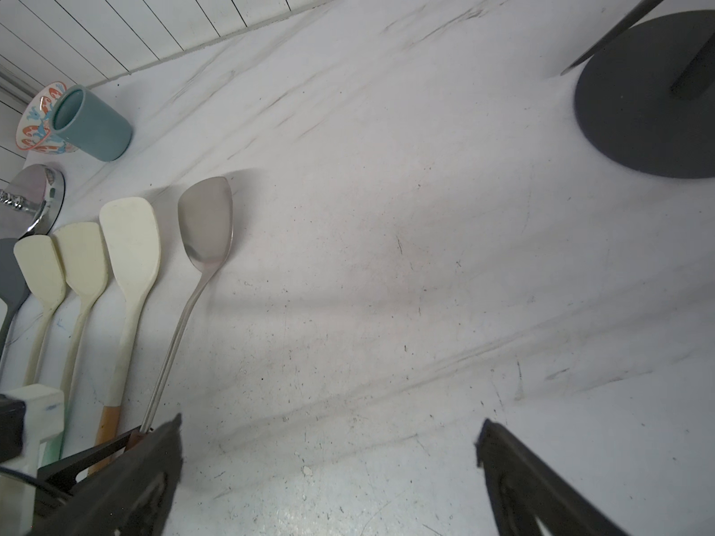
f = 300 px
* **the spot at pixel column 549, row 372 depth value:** 0.230 metres
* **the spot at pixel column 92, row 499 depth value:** 0.059 metres
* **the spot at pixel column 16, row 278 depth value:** 0.401 metres
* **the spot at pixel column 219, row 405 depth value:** 0.290 metres
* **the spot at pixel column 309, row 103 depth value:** 0.359 metres
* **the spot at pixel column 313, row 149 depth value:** 0.339 metres
